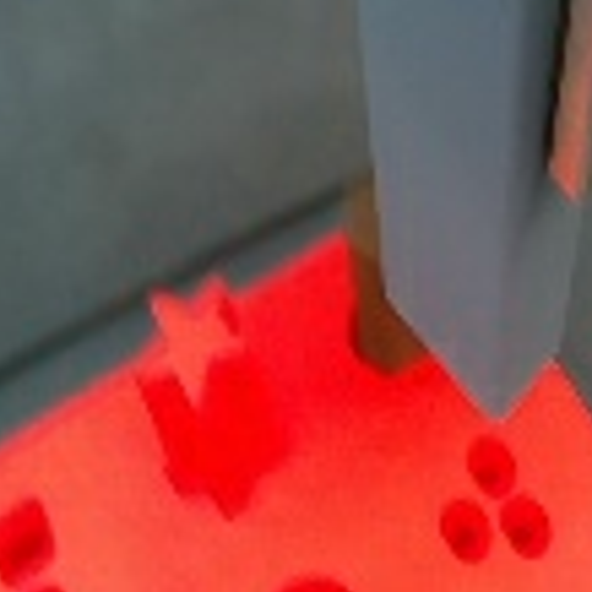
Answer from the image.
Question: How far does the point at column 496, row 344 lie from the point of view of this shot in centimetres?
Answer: 16.1 cm, roughly.

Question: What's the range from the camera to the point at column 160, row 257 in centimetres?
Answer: About 40.8 cm from the camera.

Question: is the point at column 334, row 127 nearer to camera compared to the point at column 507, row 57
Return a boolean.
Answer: false

